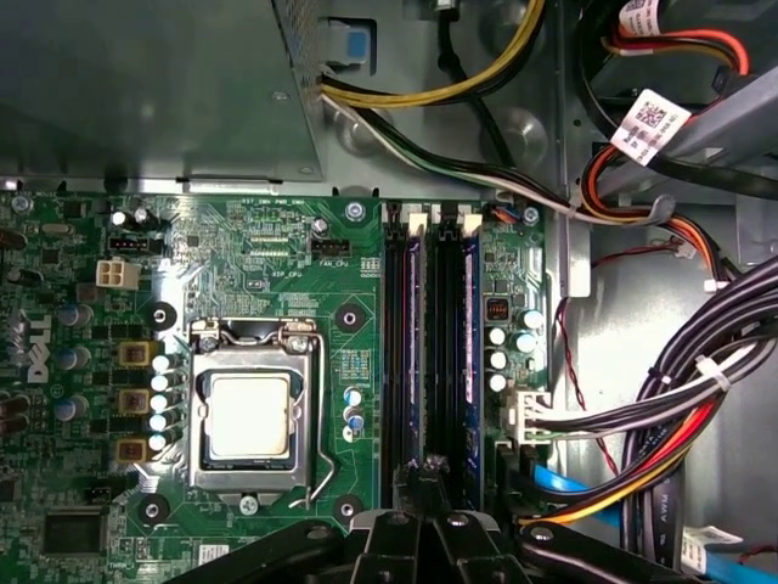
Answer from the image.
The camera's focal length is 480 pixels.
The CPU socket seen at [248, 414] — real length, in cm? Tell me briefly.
Judging from the image, the CPU socket seen at [248, 414] is about 6.6 centimetres long.

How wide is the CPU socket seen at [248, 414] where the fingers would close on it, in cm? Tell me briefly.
The CPU socket seen at [248, 414] measures 4.7 centimetres across.

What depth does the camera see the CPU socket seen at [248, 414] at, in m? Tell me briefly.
The distance between the lens and the CPU socket seen at [248, 414] is 0.184 metres.

